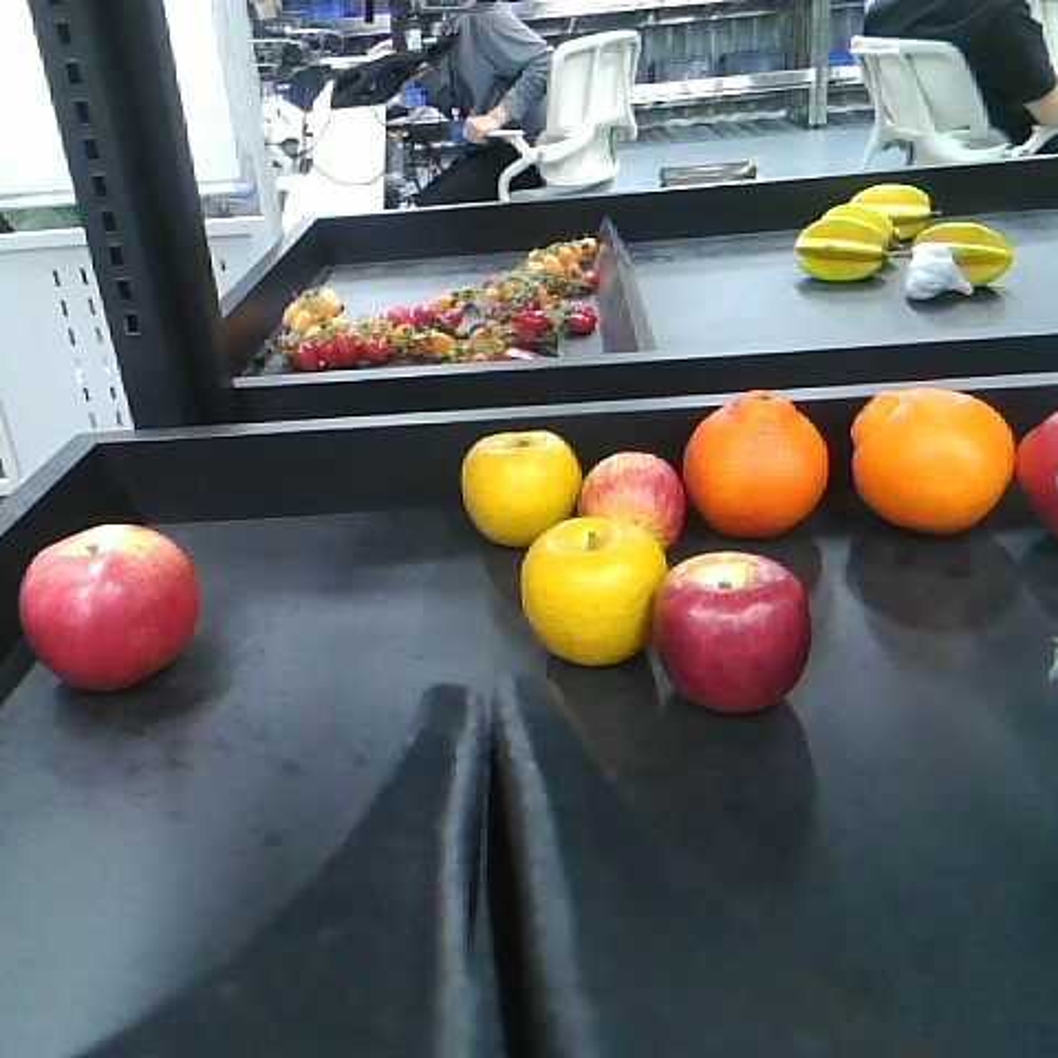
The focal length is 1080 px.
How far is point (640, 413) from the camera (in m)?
0.785
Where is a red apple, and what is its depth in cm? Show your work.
Position in the image: (728, 607)
Opposite edges: (731, 552), (731, 710)
Size in pixels = 710 - 552 = 158 px
Real size: about 8.3 cm
Distance from the camera = focal length * real size / size in pixels = 1080 * 8.3 / 158 = 56.7 cm
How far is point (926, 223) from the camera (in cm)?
142.3
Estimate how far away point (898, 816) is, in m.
0.489
